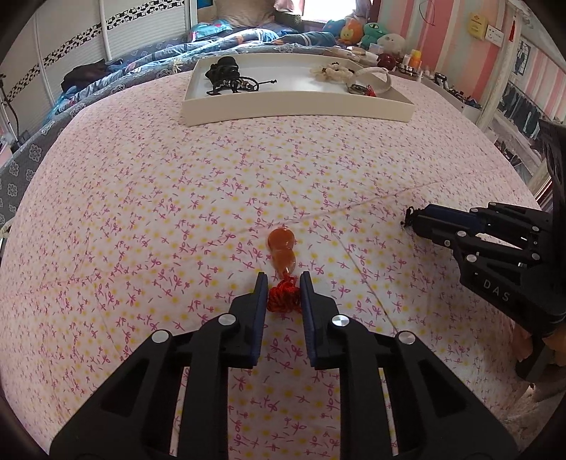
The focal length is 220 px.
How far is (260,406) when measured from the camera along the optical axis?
0.284 feet

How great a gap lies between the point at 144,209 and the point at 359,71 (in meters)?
0.36

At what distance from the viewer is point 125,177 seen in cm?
16.9

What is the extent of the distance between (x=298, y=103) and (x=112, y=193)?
0.726 feet

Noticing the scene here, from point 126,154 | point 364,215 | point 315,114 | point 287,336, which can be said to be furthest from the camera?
point 315,114

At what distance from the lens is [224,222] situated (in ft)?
0.49

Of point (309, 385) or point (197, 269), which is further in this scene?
point (197, 269)

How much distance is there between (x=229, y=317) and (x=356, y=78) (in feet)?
1.24

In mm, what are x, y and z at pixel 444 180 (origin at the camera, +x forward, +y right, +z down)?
(203, 191, -54)

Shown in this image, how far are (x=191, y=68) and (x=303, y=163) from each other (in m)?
0.67

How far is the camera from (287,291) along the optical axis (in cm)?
11.6

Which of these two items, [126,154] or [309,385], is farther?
[126,154]

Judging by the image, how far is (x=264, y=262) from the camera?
135mm

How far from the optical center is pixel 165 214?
0.15 metres

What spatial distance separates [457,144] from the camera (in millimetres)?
273

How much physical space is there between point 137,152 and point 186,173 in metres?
0.09

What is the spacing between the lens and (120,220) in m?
0.14

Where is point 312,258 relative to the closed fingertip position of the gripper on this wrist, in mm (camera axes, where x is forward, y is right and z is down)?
(9, 19, -14)

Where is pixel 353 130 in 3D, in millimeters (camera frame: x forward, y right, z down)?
(237, 86, -116)

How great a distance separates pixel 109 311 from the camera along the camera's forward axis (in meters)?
0.10

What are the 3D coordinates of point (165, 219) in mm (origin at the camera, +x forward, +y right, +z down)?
(147, -88, -5)

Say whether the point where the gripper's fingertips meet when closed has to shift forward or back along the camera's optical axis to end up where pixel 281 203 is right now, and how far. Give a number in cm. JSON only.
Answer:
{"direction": "forward", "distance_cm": 3.2}

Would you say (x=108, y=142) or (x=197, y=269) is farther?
(x=108, y=142)

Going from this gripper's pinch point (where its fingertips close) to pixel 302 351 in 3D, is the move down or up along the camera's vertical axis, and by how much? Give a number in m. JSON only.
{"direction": "down", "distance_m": 0.034}

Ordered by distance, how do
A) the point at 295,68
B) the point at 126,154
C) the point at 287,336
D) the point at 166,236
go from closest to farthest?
the point at 287,336 → the point at 166,236 → the point at 126,154 → the point at 295,68

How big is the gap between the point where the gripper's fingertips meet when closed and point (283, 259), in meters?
0.01

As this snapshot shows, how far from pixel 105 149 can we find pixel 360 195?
0.30 m
